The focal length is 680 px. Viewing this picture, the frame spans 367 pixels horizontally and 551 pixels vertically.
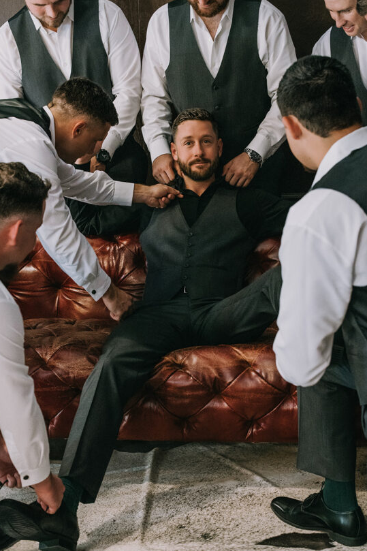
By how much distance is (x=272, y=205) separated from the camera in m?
2.67

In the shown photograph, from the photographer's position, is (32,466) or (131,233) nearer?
(32,466)

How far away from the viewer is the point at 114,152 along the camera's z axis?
2995 millimetres

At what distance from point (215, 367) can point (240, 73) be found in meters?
1.44

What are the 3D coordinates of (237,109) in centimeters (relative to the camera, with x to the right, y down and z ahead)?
(24, -73, 296)

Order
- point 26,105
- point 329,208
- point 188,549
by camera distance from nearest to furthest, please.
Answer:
1. point 329,208
2. point 188,549
3. point 26,105

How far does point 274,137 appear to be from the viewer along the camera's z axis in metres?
2.85

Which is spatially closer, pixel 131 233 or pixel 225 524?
pixel 225 524

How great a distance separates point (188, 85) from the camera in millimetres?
2979

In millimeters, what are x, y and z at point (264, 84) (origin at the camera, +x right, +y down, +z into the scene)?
(359, -845, 2973)

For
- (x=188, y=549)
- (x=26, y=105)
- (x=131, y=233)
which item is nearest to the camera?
(x=188, y=549)

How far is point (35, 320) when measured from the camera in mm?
2671

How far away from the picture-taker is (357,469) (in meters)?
2.22

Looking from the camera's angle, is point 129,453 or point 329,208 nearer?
point 329,208

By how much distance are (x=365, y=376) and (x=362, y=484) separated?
29.9 inches

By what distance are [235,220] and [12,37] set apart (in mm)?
1376

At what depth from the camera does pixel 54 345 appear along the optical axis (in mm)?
2252

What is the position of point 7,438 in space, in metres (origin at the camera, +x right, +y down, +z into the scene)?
(-0.39, 0.36, 1.52)

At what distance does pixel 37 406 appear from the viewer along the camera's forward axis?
155 cm

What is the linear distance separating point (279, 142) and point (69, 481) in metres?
1.70

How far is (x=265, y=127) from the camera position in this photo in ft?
9.38

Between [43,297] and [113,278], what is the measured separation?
297 mm

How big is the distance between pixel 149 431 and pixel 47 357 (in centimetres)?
41
